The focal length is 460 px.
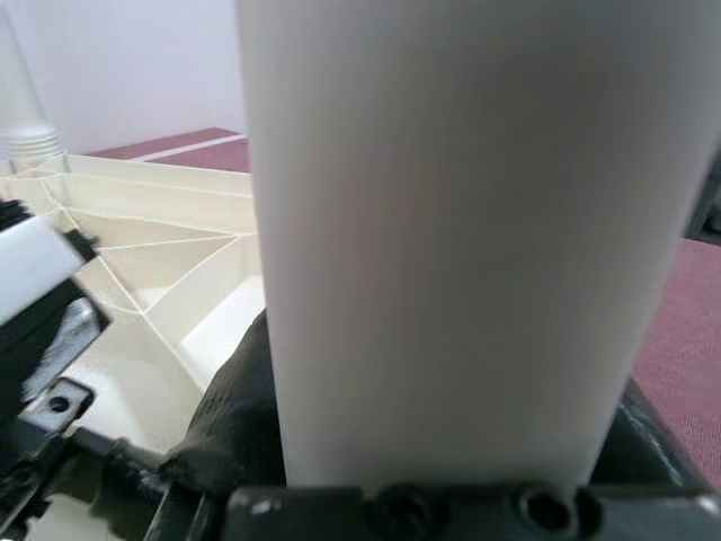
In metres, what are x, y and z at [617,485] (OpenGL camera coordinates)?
(0.036, -0.031, -0.064)

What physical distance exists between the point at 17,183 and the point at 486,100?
0.48 meters

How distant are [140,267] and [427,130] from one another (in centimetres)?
29.3

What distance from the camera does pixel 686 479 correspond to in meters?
0.06

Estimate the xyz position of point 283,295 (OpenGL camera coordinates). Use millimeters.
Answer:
(-11, -4, -65)

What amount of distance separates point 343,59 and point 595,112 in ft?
0.09

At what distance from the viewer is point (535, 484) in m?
0.06

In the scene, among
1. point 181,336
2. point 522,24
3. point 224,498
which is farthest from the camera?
point 181,336

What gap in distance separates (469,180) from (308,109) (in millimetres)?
20

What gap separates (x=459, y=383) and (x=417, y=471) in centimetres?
1.7

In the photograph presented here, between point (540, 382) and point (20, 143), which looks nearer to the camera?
point (540, 382)

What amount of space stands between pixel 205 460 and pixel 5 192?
0.45 metres

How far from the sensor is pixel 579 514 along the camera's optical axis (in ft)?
0.18

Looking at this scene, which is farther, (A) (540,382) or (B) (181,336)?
(B) (181,336)

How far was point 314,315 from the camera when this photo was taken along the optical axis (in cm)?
6.2

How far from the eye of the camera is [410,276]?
0.183 ft

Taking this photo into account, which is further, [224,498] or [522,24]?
[224,498]

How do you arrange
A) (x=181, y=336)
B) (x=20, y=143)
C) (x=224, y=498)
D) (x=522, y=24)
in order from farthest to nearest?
(x=20, y=143) > (x=181, y=336) > (x=224, y=498) > (x=522, y=24)

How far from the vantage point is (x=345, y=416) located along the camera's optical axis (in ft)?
0.22

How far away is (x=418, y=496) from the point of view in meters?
0.06

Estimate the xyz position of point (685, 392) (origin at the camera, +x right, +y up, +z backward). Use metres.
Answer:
(0.162, -0.064, -0.231)

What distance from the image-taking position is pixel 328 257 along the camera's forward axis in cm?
5.8

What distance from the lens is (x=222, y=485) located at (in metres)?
0.07
